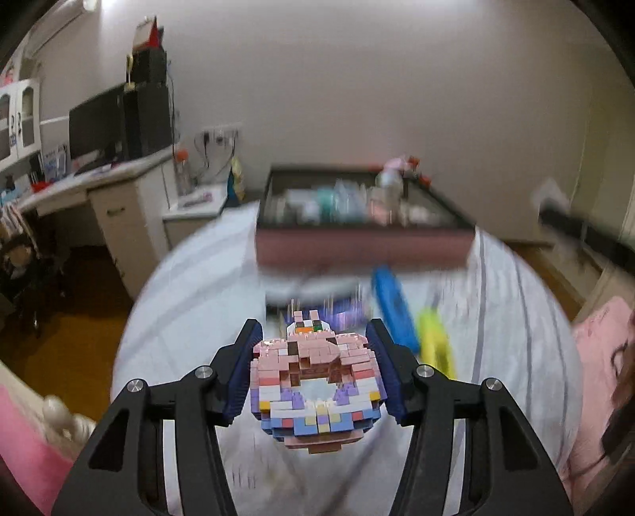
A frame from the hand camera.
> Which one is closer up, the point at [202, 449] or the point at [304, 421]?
the point at [202, 449]
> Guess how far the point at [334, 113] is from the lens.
Roughly 115.7 cm.
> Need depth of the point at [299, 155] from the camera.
I'd estimate 128.2 cm.
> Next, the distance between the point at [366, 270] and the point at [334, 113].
It's about 120.9 cm.
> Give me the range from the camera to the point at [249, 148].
Looks like 122.5 cm.
